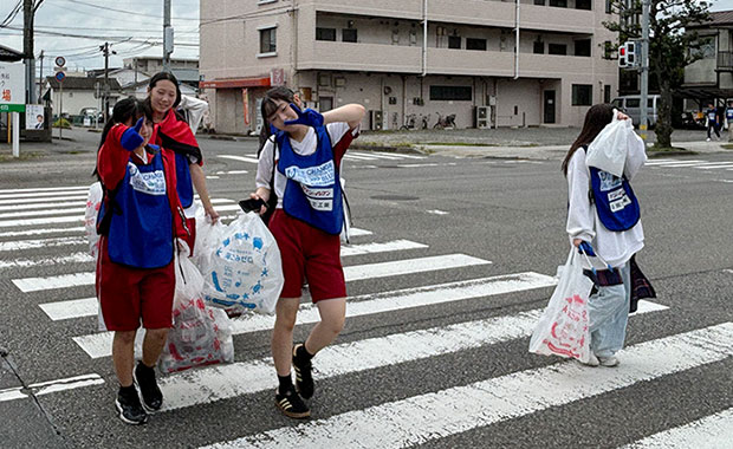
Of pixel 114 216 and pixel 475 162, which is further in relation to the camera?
pixel 475 162

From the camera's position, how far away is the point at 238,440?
4.05m

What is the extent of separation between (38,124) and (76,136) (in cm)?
1378

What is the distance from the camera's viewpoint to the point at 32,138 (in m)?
31.8

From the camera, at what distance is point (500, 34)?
159 feet

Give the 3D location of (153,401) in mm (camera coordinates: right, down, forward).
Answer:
(-1137, 942, 4414)

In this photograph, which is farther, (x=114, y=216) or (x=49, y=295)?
(x=49, y=295)

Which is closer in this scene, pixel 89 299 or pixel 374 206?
pixel 89 299

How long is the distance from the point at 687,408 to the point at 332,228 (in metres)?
2.19

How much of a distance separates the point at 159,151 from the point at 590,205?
101 inches

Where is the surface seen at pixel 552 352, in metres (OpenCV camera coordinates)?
(1.15, 0.79, 5.10)

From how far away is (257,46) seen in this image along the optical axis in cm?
4516

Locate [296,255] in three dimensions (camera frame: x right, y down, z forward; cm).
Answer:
(-36, 16, 423)

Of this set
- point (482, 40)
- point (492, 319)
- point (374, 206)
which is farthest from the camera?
point (482, 40)

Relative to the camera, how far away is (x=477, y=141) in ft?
112

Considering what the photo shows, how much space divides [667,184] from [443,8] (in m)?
30.0

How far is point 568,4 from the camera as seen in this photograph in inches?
2016

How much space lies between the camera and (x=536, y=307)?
22.3 feet

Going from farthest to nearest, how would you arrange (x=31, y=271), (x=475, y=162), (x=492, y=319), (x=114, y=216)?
1. (x=475, y=162)
2. (x=31, y=271)
3. (x=492, y=319)
4. (x=114, y=216)

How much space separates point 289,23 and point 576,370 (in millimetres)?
38839

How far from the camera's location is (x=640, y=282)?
206 inches

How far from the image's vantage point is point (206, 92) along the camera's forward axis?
5053 cm

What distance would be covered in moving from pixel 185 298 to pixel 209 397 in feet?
1.89
